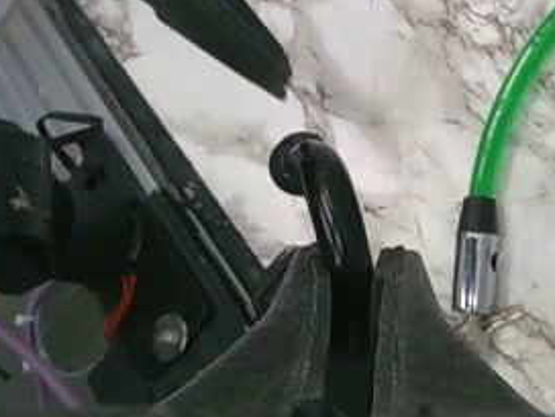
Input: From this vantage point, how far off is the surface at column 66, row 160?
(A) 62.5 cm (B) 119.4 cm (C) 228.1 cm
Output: (A)
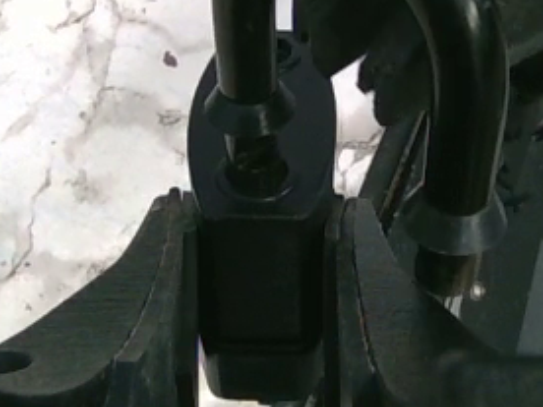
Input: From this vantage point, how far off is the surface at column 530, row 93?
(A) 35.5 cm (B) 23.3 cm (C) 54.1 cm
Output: (C)
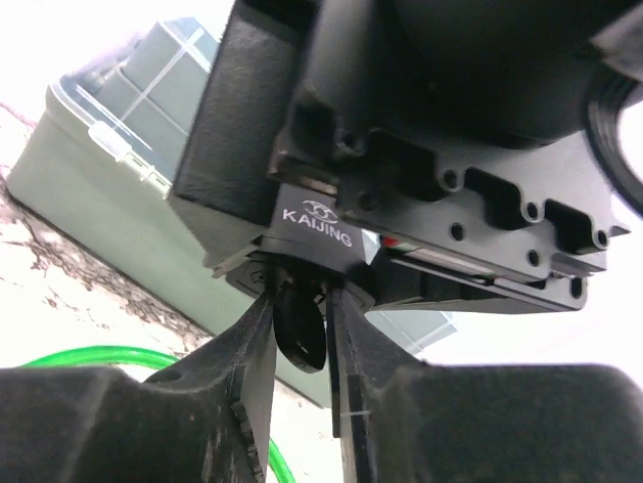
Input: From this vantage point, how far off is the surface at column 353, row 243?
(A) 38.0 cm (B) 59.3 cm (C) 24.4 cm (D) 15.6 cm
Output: (D)
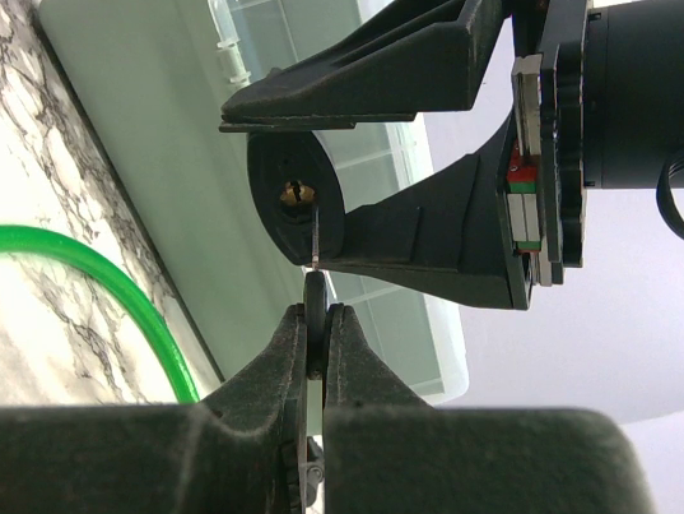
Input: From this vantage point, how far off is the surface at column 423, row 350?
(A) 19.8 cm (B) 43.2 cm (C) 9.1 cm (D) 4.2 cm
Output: (B)
